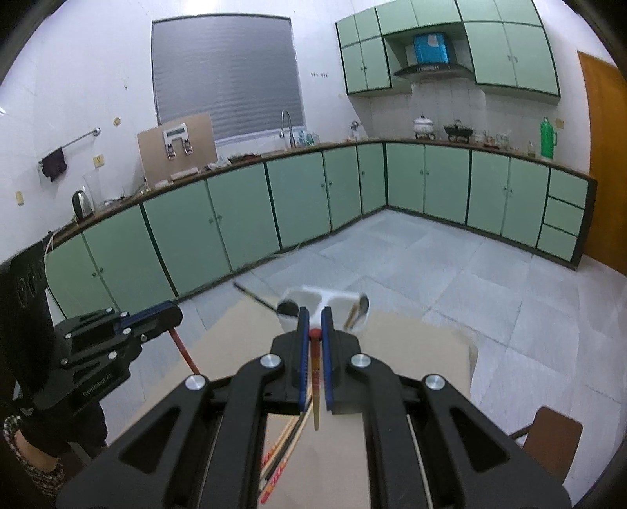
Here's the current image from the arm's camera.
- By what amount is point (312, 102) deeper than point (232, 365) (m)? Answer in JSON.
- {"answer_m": 1.73}
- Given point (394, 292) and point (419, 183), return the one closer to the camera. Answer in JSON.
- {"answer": "point (394, 292)"}
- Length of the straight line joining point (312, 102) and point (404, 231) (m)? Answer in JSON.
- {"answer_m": 1.63}
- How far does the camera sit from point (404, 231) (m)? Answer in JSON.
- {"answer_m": 2.05}
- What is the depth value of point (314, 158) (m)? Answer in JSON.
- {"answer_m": 1.77}
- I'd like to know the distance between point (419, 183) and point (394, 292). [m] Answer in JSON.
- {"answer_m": 1.34}
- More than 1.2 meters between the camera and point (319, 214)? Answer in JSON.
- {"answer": true}
